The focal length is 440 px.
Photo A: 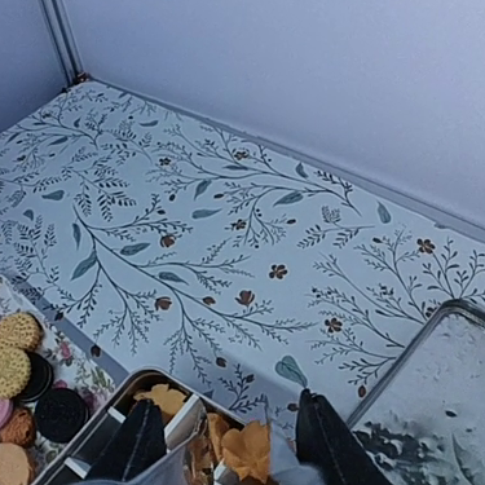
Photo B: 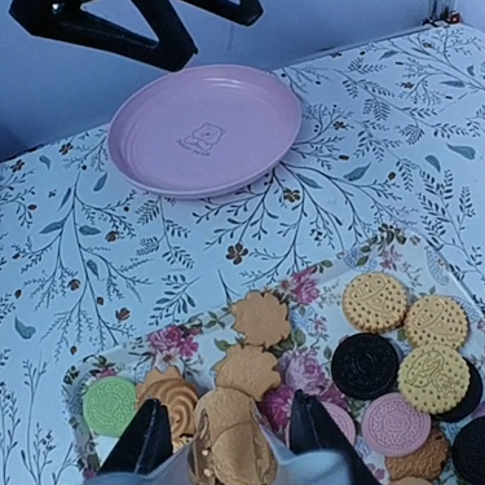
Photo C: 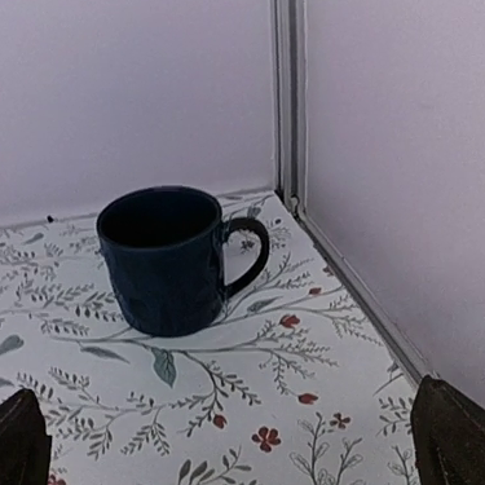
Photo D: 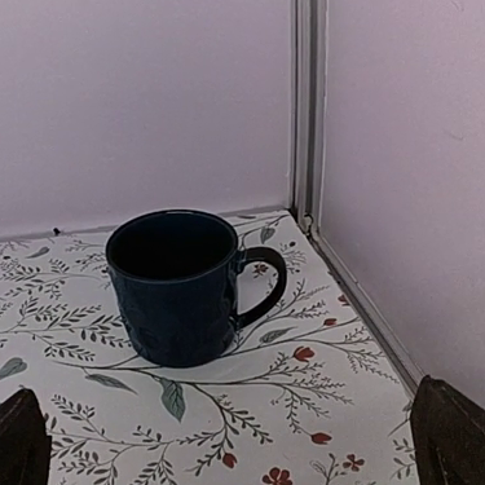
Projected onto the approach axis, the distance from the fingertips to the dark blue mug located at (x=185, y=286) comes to 15 cm.
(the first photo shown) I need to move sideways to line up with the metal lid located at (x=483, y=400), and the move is 20 cm right.
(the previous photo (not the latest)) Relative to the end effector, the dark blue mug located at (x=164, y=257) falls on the left.
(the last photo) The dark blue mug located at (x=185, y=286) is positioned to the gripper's left.
